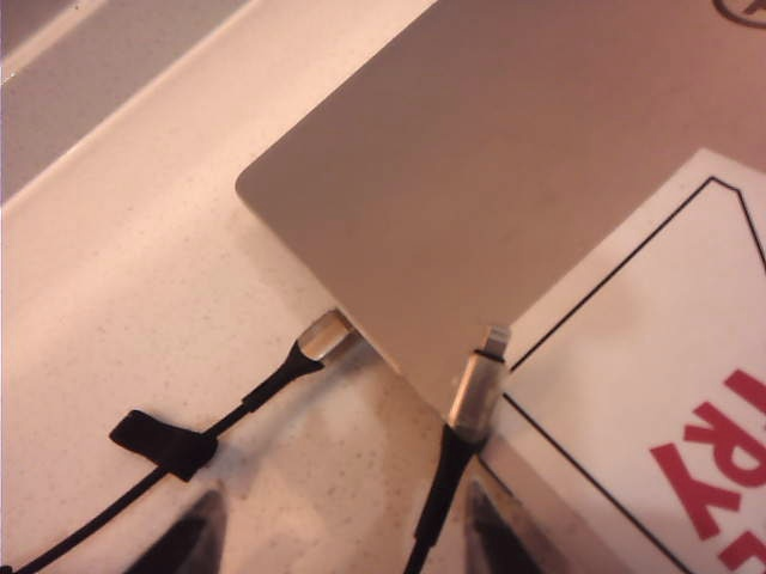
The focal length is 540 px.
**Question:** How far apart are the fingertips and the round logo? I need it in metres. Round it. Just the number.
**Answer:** 0.18

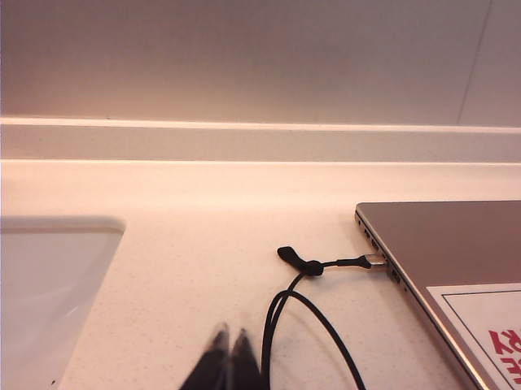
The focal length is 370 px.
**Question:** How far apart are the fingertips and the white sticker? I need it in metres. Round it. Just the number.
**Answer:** 0.22

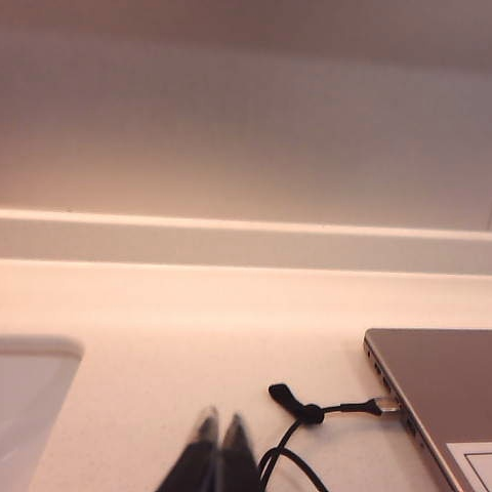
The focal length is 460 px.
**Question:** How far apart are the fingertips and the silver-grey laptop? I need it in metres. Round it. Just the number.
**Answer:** 0.29

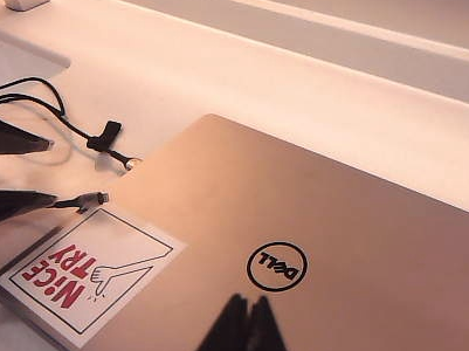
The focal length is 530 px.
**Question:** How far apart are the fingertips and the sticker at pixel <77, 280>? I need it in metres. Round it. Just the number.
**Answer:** 0.30

